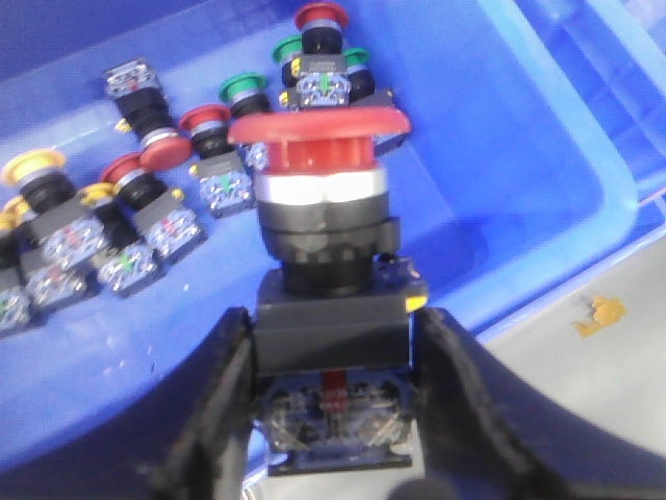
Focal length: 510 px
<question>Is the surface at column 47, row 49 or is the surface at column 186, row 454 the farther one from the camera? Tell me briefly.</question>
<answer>It would be the surface at column 47, row 49.</answer>
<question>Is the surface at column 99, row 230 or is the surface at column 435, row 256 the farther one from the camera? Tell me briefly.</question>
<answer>It would be the surface at column 435, row 256.</answer>
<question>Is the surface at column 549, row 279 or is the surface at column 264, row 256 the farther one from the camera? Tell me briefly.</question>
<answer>It would be the surface at column 264, row 256.</answer>
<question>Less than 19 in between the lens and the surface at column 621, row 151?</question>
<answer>Yes.</answer>
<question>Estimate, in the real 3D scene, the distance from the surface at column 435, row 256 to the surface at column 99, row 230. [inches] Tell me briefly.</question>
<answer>About 9.0 in.</answer>
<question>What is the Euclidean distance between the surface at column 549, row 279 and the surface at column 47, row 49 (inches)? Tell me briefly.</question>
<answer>It's about 15.0 in.</answer>
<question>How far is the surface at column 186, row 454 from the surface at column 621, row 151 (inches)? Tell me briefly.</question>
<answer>About 11.9 in apart.</answer>
